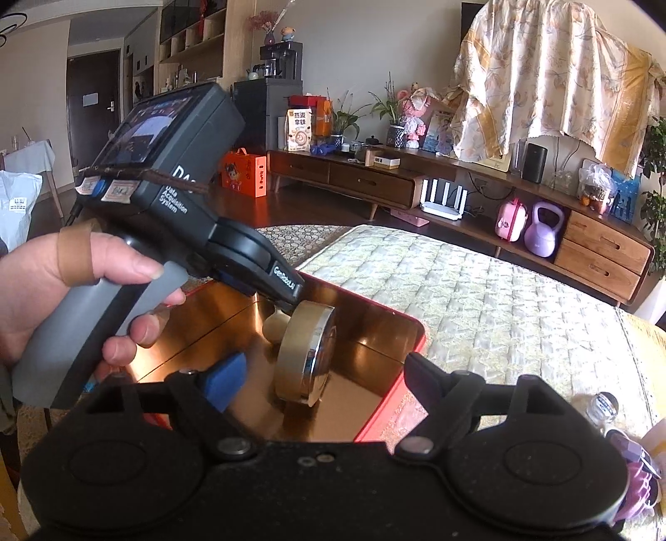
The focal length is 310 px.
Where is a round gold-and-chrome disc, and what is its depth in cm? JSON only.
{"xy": [306, 353], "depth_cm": 18.7}
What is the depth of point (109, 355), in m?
0.129
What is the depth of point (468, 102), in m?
1.308
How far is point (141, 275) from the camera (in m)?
0.131
